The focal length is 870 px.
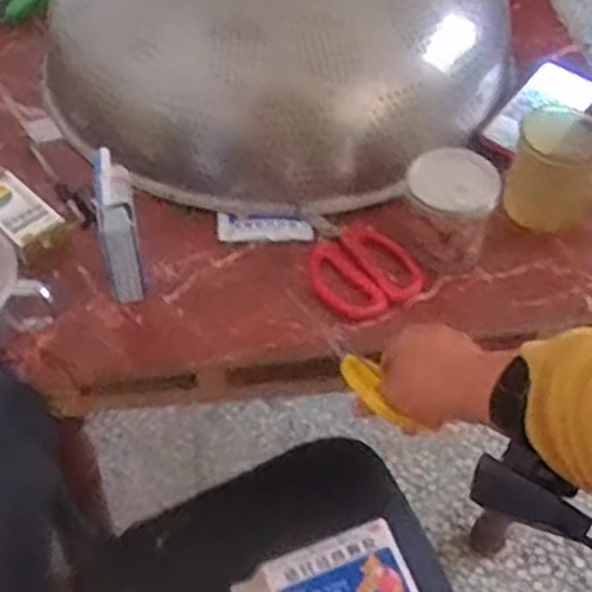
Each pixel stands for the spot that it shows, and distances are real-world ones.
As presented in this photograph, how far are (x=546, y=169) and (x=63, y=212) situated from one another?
1.611 feet

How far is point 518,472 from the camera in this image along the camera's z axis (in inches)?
19.53

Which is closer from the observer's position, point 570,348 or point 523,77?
point 570,348

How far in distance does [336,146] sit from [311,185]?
0.046 metres

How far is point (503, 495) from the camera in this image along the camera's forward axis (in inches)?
19.77

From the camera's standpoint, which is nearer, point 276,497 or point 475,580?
point 276,497

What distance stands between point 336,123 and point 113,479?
2.663 ft

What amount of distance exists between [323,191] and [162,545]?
39.9cm

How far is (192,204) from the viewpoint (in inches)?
35.33

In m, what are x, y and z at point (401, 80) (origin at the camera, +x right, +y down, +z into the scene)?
(0.104, -0.212, 0.862)

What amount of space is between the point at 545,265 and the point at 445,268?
10.0 cm

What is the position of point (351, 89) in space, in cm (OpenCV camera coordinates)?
(5.4, -19.8, 84.4)

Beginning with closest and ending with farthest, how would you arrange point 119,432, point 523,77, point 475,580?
point 523,77 < point 475,580 < point 119,432

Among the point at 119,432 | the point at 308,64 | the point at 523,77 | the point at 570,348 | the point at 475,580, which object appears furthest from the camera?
the point at 119,432

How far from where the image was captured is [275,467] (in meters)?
0.934

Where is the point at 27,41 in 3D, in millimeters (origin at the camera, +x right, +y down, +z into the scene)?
(-328, -311, 1079)

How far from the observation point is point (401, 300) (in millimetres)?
812

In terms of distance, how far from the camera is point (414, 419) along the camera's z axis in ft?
1.967

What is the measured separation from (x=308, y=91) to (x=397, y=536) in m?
0.458

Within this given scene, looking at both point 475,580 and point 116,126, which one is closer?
point 116,126

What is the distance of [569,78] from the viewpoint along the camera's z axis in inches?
39.16

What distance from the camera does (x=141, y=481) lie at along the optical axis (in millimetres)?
1433

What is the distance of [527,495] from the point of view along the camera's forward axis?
49.1 cm
